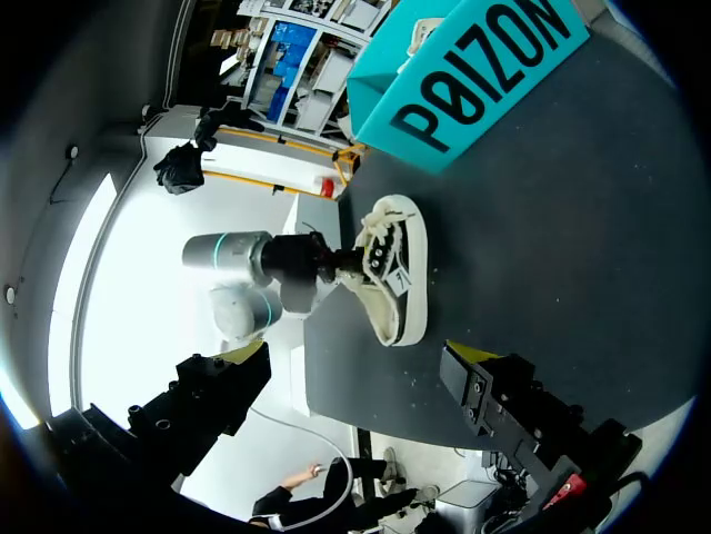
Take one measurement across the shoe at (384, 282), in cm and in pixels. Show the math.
Actual span ≈ 23.4 cm
Endpoints: (384, 197), (384, 345)
Apparent span = 345 - 197 = 148 px
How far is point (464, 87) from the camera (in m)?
0.20
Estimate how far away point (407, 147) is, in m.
0.30
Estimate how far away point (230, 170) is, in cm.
194.3
